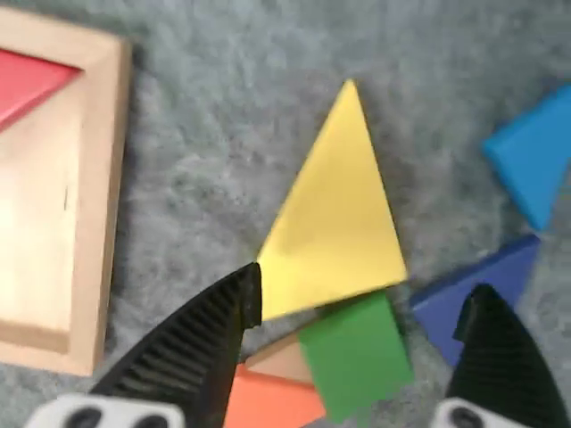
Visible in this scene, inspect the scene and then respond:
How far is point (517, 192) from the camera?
0.126 m

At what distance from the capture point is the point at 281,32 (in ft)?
0.386

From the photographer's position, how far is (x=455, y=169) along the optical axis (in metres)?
0.132

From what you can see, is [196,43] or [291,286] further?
[291,286]

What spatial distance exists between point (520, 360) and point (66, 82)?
0.136 m

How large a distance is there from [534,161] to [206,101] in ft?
0.331

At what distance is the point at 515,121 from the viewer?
124mm

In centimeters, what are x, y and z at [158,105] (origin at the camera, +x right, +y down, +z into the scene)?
(-3.8, -3.2, 12.6)

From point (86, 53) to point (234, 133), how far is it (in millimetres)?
46

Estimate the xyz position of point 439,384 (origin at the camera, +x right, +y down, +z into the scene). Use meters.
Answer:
(0.065, 0.072, 0.167)

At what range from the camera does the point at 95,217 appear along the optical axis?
0.130 metres

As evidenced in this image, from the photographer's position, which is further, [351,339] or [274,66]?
[351,339]

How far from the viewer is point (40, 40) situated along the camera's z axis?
0.110 meters

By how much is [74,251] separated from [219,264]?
48 mm

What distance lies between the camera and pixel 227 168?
13.3 centimetres

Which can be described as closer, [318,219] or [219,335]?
[219,335]

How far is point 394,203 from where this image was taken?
0.137 m
